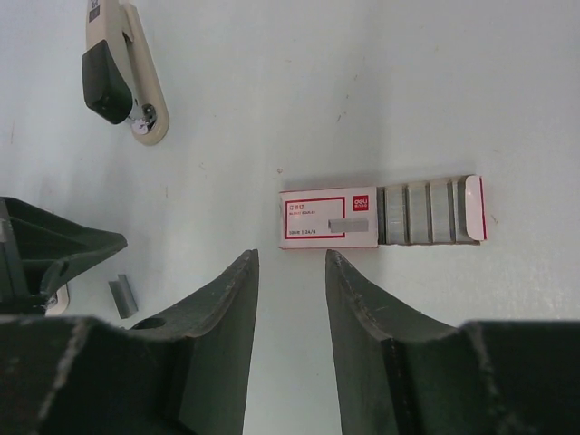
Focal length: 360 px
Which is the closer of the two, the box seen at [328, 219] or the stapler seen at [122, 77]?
box
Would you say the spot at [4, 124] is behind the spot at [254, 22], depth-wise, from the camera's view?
yes
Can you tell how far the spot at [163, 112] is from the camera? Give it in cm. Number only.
30.9
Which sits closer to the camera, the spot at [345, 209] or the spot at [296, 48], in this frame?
spot at [345, 209]
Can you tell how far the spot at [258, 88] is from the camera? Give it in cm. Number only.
27.9
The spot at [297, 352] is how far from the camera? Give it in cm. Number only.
23.9
